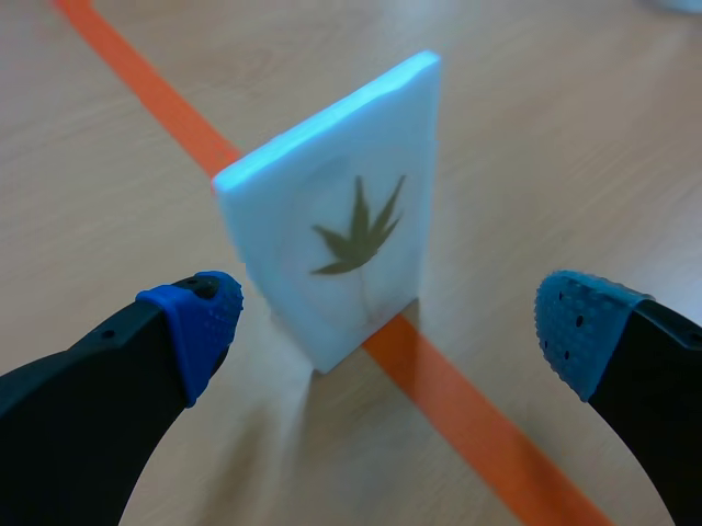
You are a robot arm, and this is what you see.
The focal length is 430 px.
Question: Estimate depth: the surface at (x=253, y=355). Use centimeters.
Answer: Roughly 15.0 centimeters.

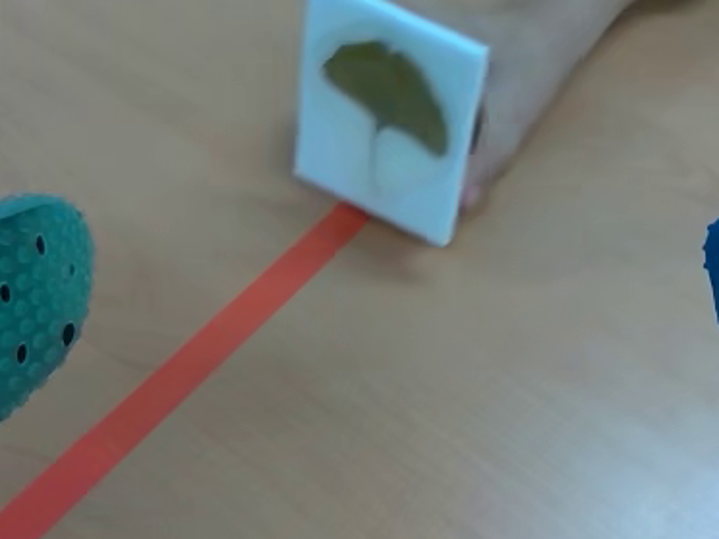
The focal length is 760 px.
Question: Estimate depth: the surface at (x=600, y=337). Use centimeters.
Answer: Roughly 34.3 centimeters.

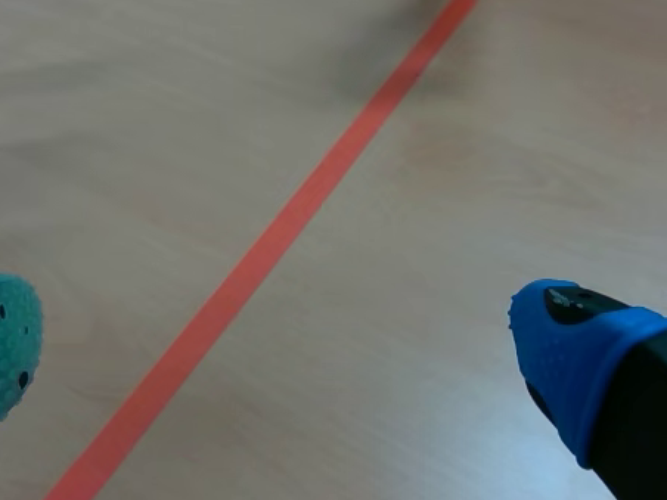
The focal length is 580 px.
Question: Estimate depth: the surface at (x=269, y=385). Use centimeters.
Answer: Roughly 29.9 centimeters.

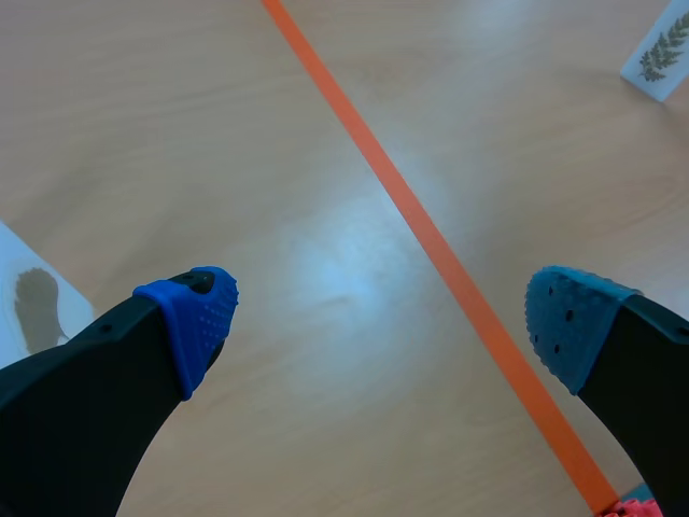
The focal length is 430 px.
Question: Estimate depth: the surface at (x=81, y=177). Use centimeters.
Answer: Roughly 32.8 centimeters.

